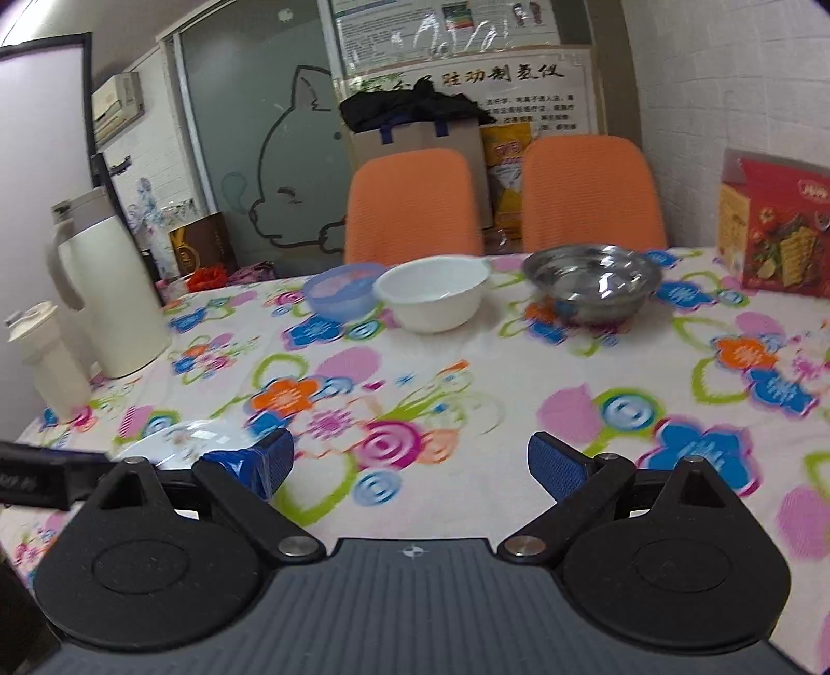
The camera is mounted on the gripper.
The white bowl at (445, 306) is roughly 0.092 m across.
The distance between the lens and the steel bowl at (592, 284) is 0.369 m.
